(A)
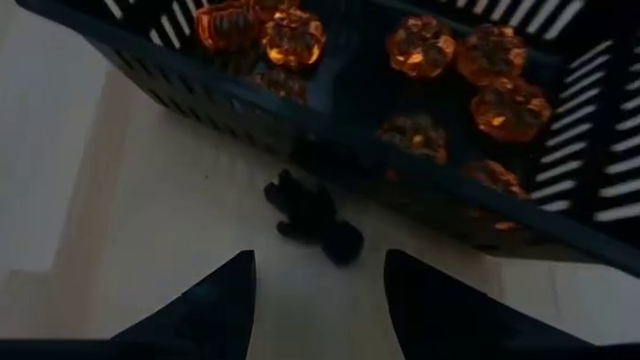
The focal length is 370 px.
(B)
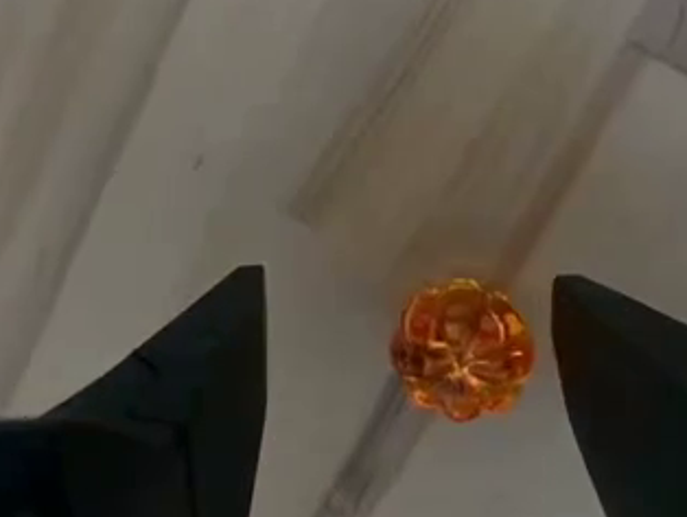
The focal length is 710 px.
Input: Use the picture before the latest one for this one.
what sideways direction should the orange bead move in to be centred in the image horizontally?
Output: Left
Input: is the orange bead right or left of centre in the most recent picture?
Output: Right
